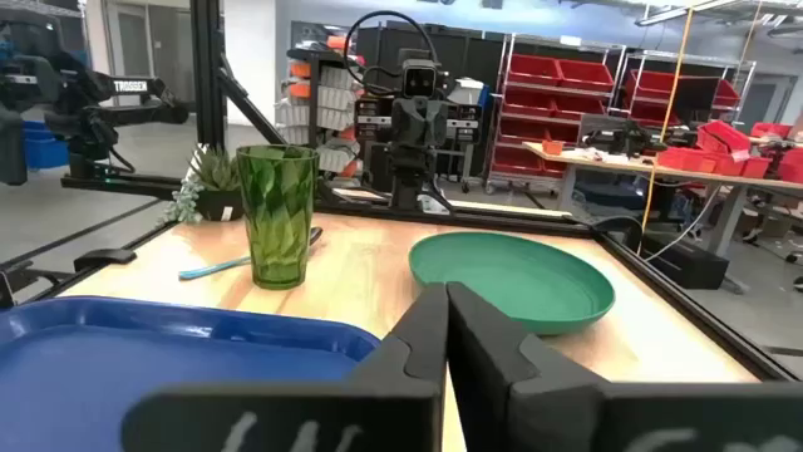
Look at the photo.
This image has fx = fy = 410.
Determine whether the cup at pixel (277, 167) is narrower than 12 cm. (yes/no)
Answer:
yes
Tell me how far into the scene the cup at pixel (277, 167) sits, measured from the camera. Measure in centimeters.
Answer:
roughly 42.3 cm
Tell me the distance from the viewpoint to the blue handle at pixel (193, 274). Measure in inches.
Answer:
roughly 18.9 in
